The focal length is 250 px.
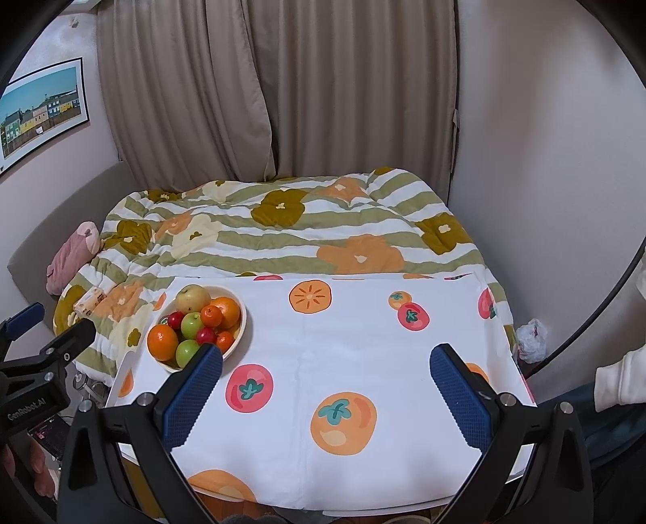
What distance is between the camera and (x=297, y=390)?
0.336m

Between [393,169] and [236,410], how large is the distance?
1.161 m

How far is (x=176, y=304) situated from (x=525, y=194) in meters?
1.116

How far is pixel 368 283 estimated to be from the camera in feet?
1.597

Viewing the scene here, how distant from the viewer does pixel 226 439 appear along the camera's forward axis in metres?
0.276

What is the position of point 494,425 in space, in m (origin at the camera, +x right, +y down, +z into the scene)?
(0.054, 0.048, 0.054)

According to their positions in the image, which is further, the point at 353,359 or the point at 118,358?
the point at 118,358

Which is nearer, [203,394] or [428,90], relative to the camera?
[203,394]

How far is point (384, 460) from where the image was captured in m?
0.249

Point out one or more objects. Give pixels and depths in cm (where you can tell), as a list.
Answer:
- bowl [242,323]: 38.9 cm
- white cloth [343,343]: 39.3 cm
- white bag [533,339]

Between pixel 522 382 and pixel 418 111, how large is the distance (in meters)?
1.360

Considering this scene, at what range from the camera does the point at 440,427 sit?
0.273 meters

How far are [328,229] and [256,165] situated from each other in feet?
2.063

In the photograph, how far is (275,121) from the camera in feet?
3.598

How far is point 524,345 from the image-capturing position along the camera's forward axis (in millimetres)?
608

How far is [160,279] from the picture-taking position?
0.822 meters

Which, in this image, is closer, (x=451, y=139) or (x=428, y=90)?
(x=428, y=90)

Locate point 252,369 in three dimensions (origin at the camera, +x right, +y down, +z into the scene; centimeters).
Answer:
(-11.3, 15.0, 36.3)
